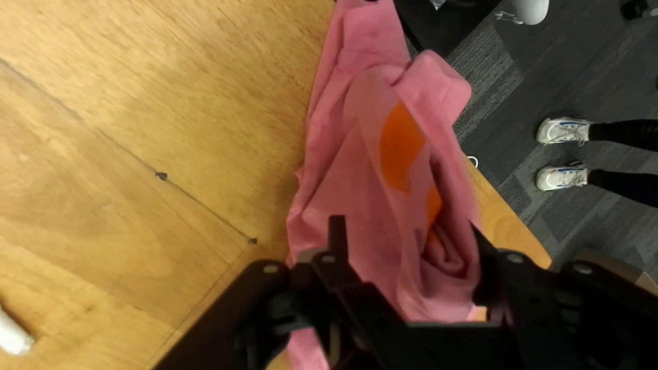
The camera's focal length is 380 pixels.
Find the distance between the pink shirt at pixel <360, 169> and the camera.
19.8 centimetres
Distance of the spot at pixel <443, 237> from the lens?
15.3 centimetres
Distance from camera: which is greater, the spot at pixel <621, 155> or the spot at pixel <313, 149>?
The spot at pixel <621, 155>
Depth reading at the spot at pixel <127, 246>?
22.1 centimetres
